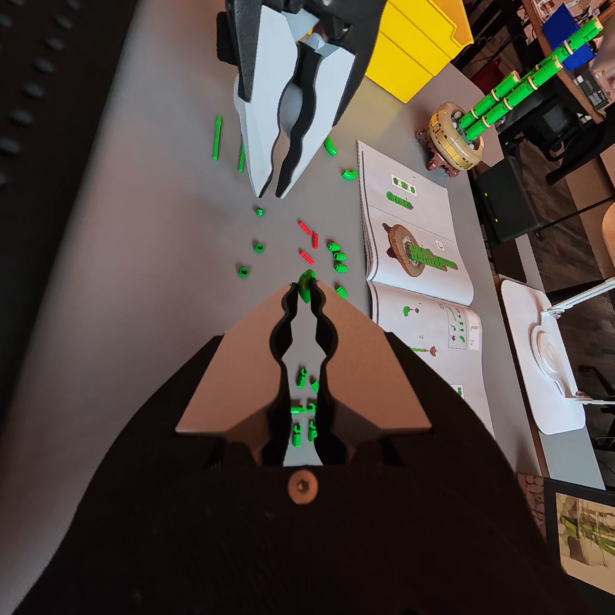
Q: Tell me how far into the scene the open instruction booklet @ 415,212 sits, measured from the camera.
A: roughly 34.9 cm
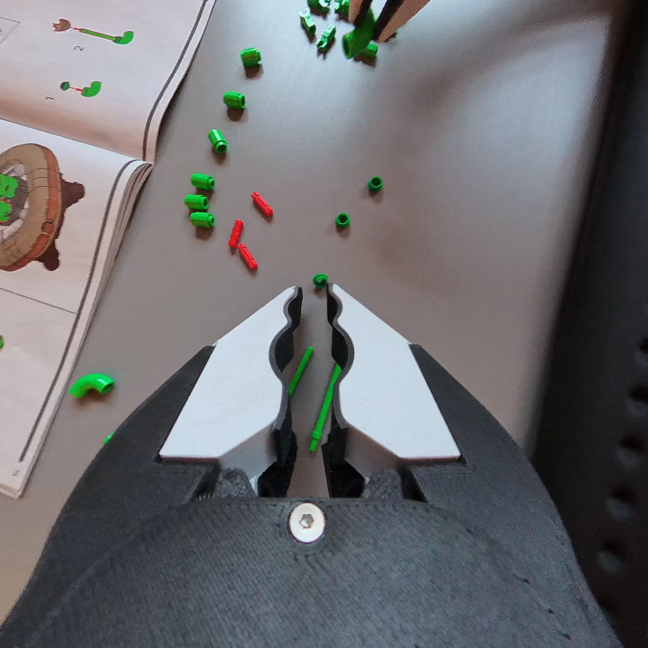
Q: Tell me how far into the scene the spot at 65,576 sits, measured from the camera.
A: roughly 4.8 cm
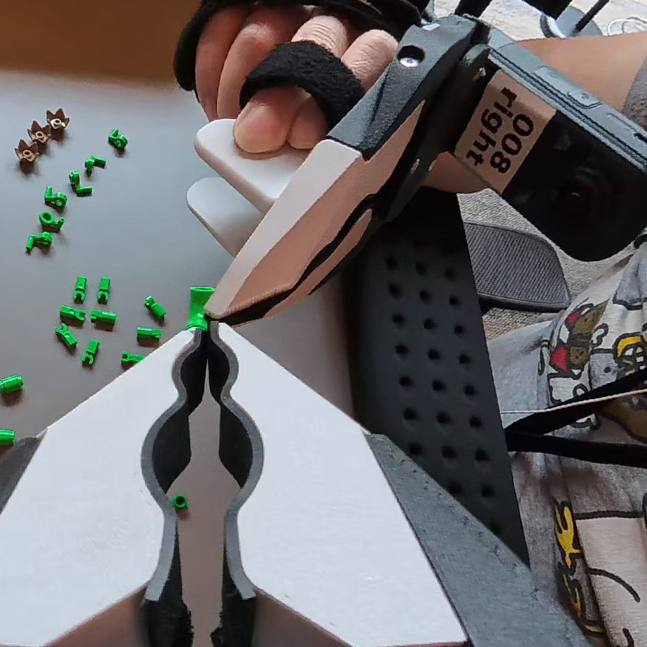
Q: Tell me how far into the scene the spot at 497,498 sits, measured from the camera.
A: roughly 35.2 cm
